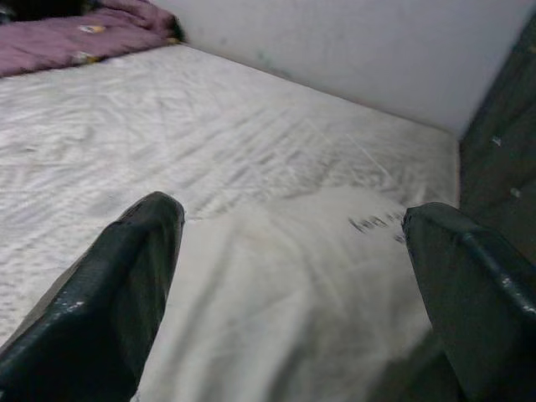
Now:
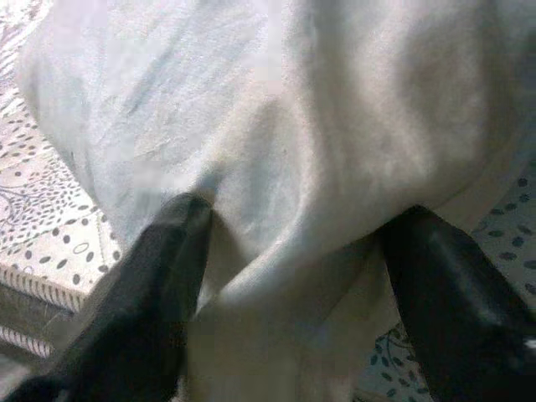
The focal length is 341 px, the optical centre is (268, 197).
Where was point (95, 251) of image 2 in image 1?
out of view
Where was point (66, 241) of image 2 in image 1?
out of view
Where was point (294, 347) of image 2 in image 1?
out of view
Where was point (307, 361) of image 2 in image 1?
out of view
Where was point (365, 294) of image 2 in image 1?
out of view
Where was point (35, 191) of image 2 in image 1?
out of view
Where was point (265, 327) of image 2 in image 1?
out of view
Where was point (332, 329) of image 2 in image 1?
out of view
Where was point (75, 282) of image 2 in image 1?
out of view
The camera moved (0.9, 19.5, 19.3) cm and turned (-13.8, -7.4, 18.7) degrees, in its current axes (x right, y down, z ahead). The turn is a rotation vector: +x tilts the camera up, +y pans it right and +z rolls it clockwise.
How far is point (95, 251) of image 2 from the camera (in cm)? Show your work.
In image 1: out of view, so can't triangulate
Depth ≈ 25.5 cm
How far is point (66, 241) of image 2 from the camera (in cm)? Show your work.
In image 1: out of view, so can't triangulate
Depth ≈ 26.5 cm
